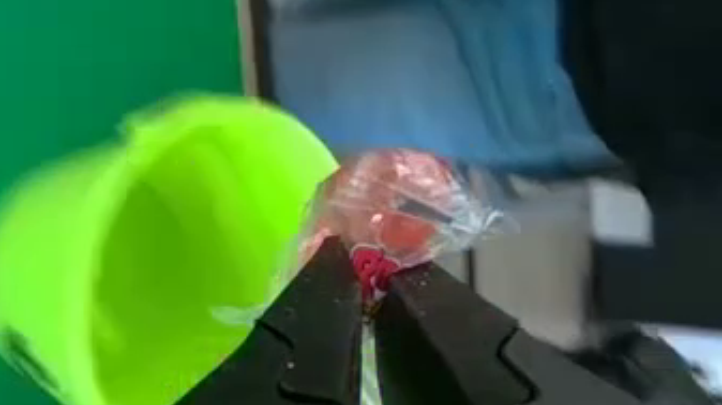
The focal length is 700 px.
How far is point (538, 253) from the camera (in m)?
2.410
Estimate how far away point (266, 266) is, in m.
0.346
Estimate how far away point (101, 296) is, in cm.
34.7
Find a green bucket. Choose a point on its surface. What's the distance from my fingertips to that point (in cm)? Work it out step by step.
Where the fingertips would meet: at (368, 267), depth ≈ 11.0 cm
Green bucket: at (138, 238), depth ≈ 36.3 cm
Forward = object depth - fingertip depth = 36.3 - 11.0 = 25.3 cm
Right of the fingertips ≈ -9.7 cm
Down from the fingertips ≈ 2.9 cm
Distance = √(forward² + right² + down²) = √(25.3² + (-9.7)² + 2.9²) = 27.3 cm
